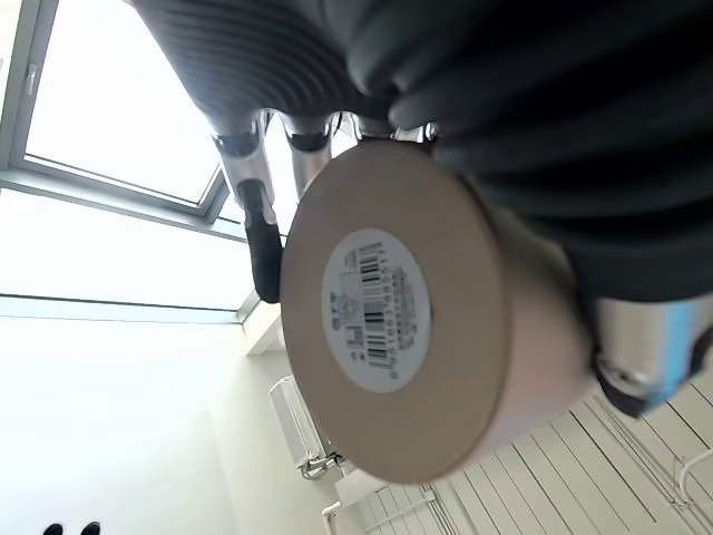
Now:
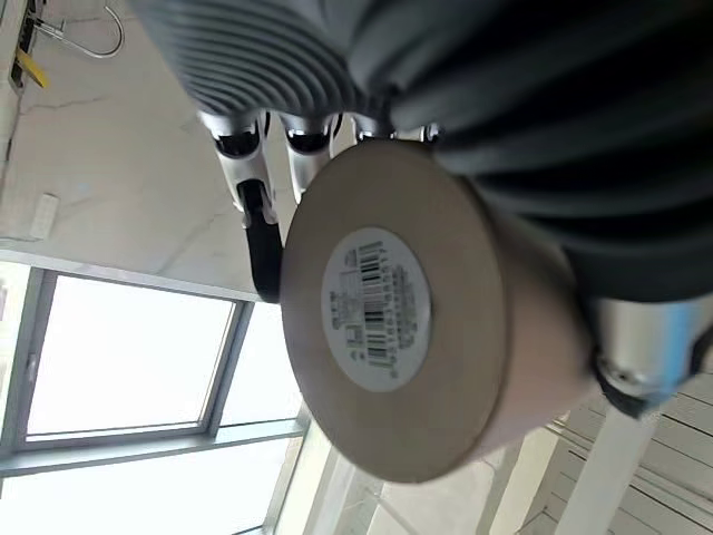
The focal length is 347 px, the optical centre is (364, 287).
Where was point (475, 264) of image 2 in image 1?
moved
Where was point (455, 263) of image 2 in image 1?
moved
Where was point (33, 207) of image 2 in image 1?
out of view
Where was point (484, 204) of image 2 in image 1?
on the gripper
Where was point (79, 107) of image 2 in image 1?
out of view
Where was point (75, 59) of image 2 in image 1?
out of view
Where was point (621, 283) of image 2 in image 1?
on the gripper
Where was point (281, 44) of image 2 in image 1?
on the gripper
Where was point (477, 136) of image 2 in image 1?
on the gripper
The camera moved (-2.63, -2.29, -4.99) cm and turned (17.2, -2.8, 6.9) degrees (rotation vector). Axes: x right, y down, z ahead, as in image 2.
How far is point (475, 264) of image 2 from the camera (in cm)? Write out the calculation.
In image 1: it moved, so can't triangulate
Depth by eye ≈ 7.3 cm
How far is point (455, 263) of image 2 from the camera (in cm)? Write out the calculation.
In image 1: it moved, so can't triangulate
Depth by eye ≈ 7.6 cm
